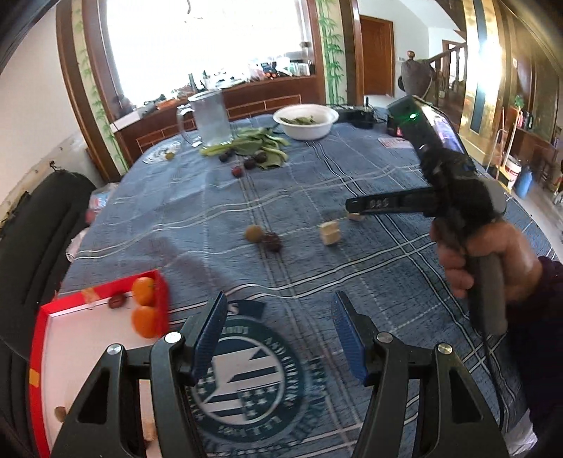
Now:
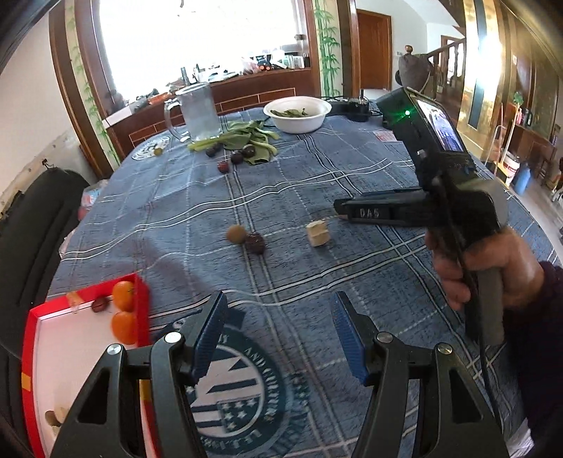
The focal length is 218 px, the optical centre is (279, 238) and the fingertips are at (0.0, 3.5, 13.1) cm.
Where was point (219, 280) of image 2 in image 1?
[238, 276]
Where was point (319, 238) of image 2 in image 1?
[331, 237]
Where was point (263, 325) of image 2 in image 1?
[283, 315]
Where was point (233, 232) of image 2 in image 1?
[251, 232]
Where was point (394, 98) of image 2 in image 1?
[401, 104]
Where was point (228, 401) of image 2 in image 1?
[249, 389]
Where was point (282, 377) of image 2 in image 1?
[300, 364]
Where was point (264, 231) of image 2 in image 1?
[280, 231]
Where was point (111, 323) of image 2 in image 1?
[132, 318]
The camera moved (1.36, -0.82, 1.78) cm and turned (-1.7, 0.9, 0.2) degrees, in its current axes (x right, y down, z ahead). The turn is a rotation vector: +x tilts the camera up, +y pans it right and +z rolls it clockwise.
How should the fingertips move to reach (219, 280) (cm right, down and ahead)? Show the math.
Match in image 1: (238, 276)
Lens distortion: too large to triangulate
Estimated depth: about 20.2 cm
Right of the camera: about -5.8 cm
Down from the camera: about 4.0 cm
Offset = (right, down, depth) - fingertips = (-5.8, 4.0, 20.2) - (0.0, 3.5, 13.1) = (-5.8, 0.5, 7.1) cm
Between the fingers? no
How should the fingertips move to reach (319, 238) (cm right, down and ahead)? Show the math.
Match in image 1: (331, 237)
Lens distortion: small
With the camera's turn undone = (331, 237) rotated by (1.7, -0.9, -0.2) degrees = (327, 230)
Shift in x = 327 - 319 = 8 px, too small to triangulate
Estimated depth: about 21.6 cm
Right of the camera = (x - centre x) * depth / focal length = (319 - 279) * 21.6 / 218 = 4.0 cm
Down from the camera = (y - centre y) * depth / focal length = (238 - 238) * 21.6 / 218 = 0.0 cm
Offset = (right, down, depth) - fingertips = (4.0, 0.0, 21.6) - (0.0, 3.5, 13.1) = (4.0, -3.5, 8.5) cm
Between the fingers? no
